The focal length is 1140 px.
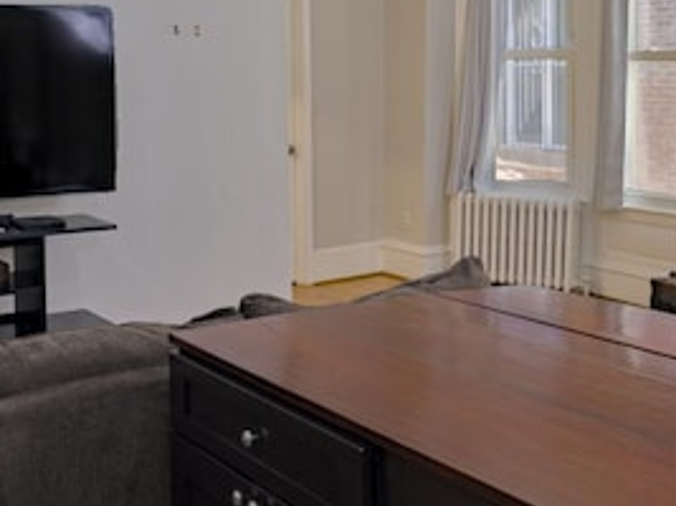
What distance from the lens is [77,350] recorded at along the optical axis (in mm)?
2317

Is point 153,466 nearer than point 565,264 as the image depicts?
Yes

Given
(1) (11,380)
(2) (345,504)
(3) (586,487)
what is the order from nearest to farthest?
(3) (586,487) → (2) (345,504) → (1) (11,380)

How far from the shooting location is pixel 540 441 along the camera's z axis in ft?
5.13

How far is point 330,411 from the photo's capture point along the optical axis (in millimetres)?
1755

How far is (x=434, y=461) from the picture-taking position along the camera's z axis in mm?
1515

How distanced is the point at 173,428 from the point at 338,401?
62 centimetres

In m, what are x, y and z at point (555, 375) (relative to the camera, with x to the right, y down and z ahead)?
(0.37, 0.21, 1.91)

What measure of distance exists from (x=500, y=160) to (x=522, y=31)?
82 cm

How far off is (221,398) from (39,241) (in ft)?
8.82

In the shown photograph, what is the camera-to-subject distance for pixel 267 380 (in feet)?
6.33

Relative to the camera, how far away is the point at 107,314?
5.34 m

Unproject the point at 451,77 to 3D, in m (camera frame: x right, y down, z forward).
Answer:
(0.73, -1.12, 7.20)

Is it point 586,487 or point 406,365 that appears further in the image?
point 406,365

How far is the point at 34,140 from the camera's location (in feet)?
15.5

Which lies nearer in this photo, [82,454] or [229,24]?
[82,454]

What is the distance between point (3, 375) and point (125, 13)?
3.30m

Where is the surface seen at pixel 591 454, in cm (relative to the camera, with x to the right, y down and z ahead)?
(34, 27, 150)

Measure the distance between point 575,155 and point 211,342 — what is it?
495cm

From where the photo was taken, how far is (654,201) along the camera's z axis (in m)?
6.44

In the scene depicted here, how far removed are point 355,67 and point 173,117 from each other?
2219mm

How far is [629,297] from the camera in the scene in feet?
21.3

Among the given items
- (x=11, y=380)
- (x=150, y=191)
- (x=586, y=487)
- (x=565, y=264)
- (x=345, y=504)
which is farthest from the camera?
(x=565, y=264)
